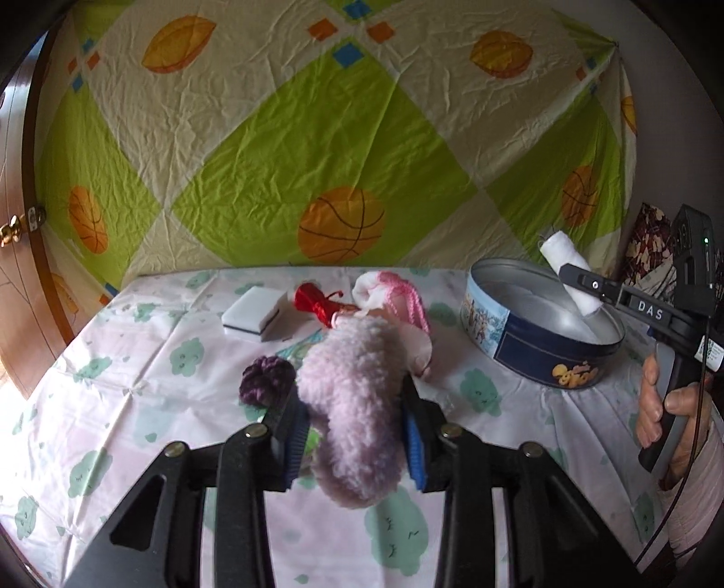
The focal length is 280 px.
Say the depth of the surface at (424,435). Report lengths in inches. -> 3 in.
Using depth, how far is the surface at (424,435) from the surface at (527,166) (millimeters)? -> 572 mm.
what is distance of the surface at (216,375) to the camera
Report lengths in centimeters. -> 26 cm.
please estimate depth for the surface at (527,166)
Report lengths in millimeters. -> 417 mm.
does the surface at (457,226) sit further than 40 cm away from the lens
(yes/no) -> Yes.
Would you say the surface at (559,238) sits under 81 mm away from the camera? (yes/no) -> No.
